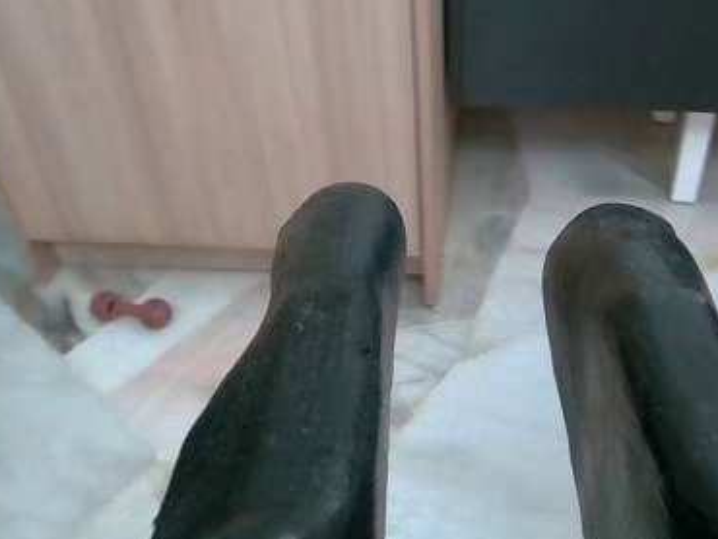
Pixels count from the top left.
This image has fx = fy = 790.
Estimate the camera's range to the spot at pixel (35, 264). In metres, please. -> ~1.104m.
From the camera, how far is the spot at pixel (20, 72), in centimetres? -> ~89.9cm.
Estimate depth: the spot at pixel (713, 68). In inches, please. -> ~36.1in.
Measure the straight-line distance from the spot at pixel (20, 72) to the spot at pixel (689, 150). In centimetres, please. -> ~87.4cm.
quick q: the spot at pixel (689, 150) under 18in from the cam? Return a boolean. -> False
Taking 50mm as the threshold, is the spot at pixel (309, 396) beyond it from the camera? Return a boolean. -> True
